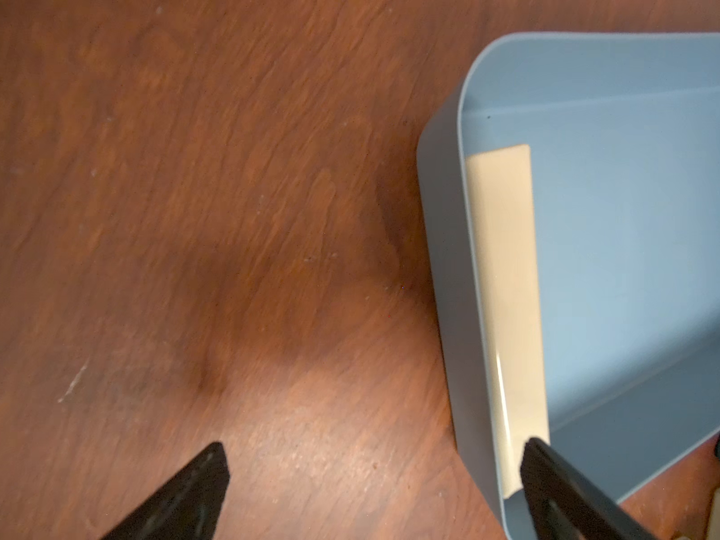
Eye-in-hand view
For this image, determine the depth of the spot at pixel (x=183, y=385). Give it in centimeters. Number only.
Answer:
11.5
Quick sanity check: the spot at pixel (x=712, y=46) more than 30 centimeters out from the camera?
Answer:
No
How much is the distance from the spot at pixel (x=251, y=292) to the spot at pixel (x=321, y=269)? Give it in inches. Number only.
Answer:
1.1
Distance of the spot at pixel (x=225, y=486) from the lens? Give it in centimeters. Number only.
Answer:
9.5
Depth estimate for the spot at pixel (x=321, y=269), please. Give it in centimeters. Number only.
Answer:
12.5
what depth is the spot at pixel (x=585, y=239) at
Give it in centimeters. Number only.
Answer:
16.2
